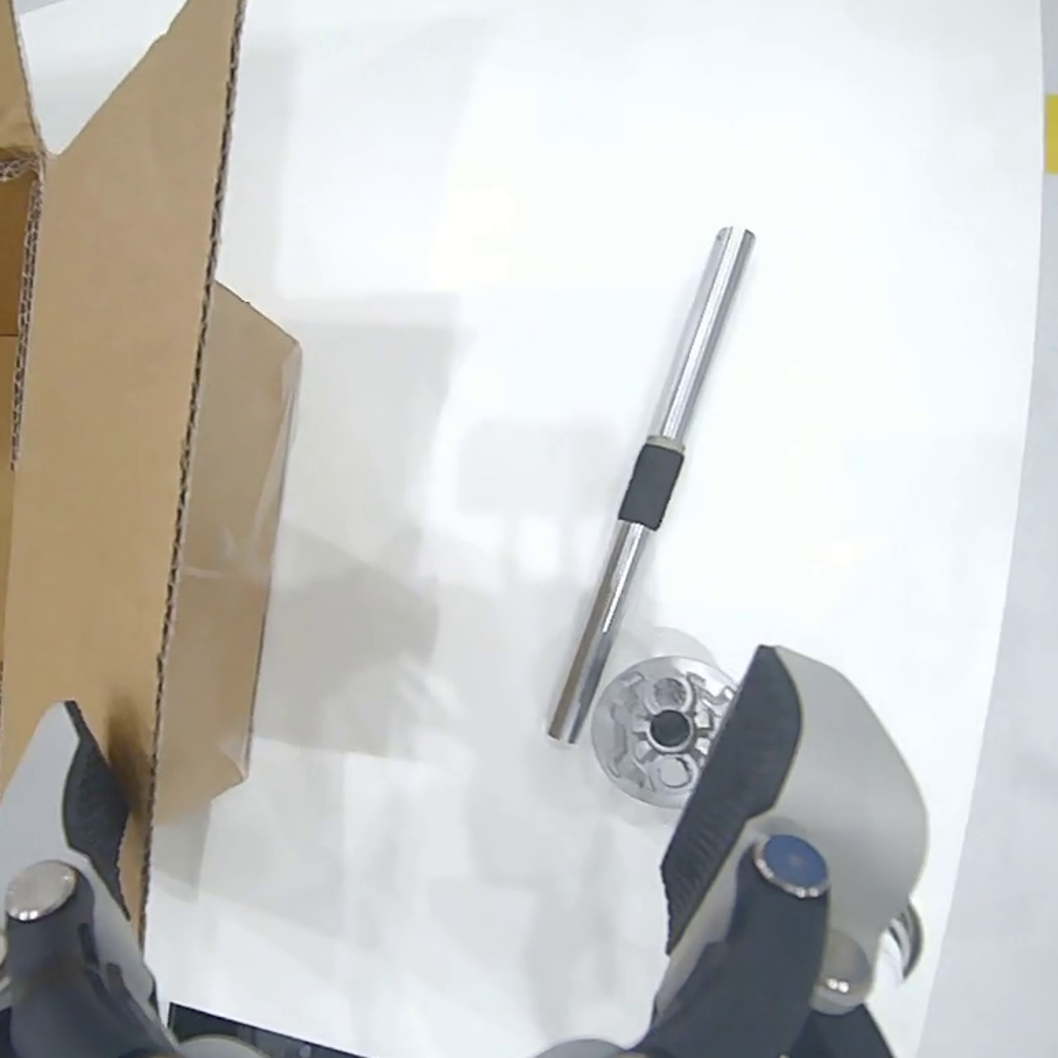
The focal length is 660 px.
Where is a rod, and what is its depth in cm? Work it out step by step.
Position in the image: (665, 447)
Edges: (565, 742), (735, 231)
Apparent size = √((735 − 565)² + (742 − 231)²) = 539 px
True size ≈ 23.5 cm
Depth = focal length × true size / apparent size = 660 × 23.5 / 539 = 28.8 cm
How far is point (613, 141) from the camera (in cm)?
28.7
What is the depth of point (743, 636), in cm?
29.2
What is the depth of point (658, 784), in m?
0.253
